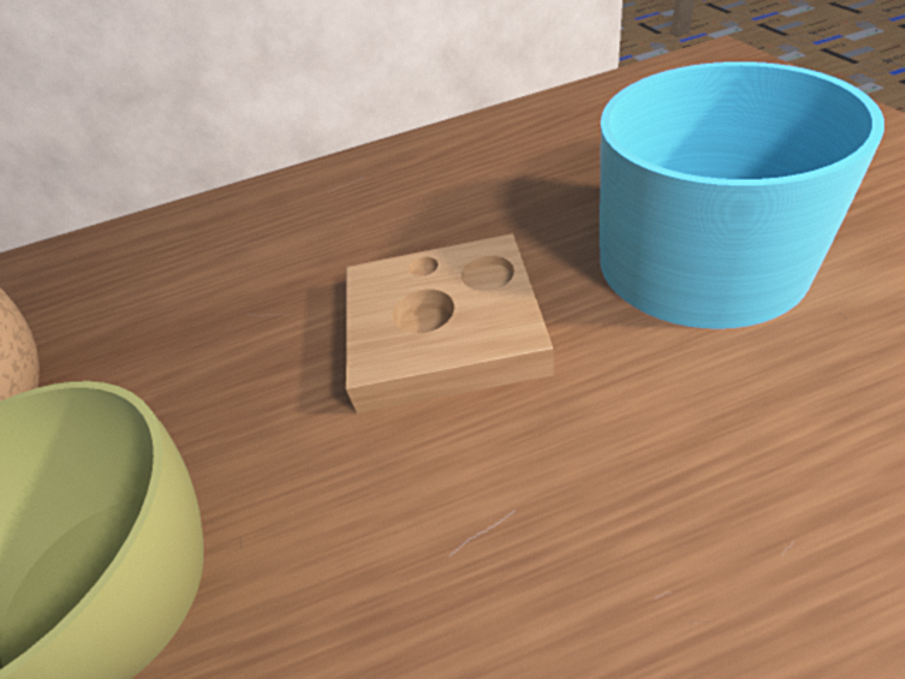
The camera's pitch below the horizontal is 46 degrees.
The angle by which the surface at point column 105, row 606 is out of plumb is 3 degrees.
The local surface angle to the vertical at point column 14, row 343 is 7 degrees.
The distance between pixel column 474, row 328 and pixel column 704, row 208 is 5.2 in.
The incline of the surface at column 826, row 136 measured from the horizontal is 88 degrees.
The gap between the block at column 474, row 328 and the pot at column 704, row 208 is 2.0 in.
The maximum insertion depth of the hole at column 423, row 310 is 0.7 in.
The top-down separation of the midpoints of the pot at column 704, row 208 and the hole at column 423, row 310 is 7.3 in.
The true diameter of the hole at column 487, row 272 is 1.3 in.
